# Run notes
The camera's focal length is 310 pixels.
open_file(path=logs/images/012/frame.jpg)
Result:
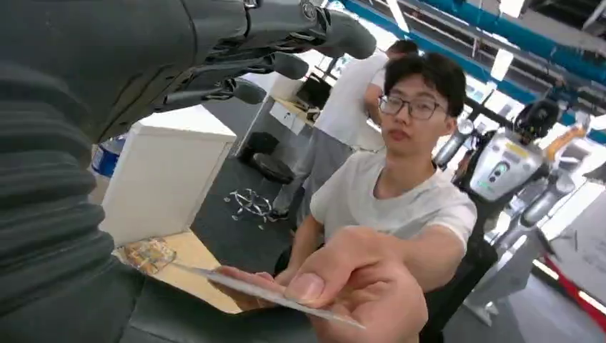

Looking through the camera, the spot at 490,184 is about 173 centimeters away.
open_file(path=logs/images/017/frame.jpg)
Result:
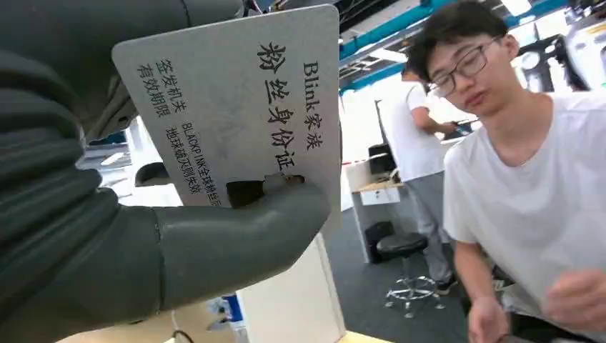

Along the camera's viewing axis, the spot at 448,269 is 195 centimeters out.
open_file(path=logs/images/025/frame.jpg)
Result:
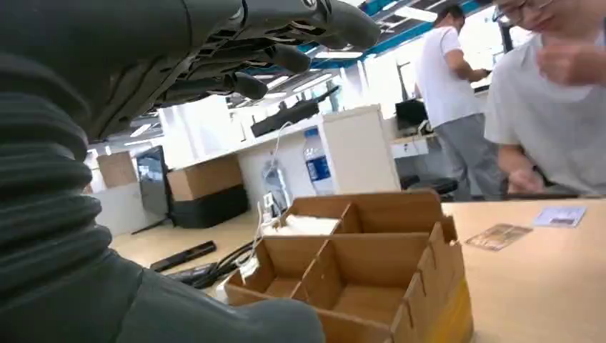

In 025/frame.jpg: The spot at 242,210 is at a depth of 115 centimeters.
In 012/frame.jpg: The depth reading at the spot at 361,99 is 191 centimeters.
